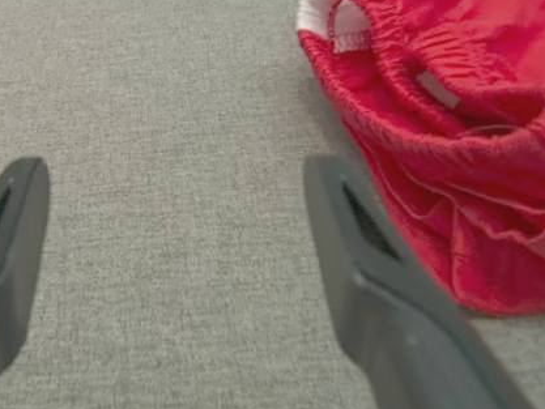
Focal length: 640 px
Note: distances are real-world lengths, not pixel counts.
Q1. The spot at pixel (135, 169) is how far from the spot at pixel (191, 273)?
A1. 4.7 centimeters

Q2. camera to the spot at pixel (350, 73) distance pls
A2. 21.5 centimeters

Q3. From where this photo was taken, how far away is the spot at pixel (407, 124)?
A3. 20.4 centimeters

Q4. Depth to the spot at pixel (383, 269), please.
A4. 8.1 centimeters

Q5. Range to the spot at pixel (191, 273)?
A5. 18.7 centimeters

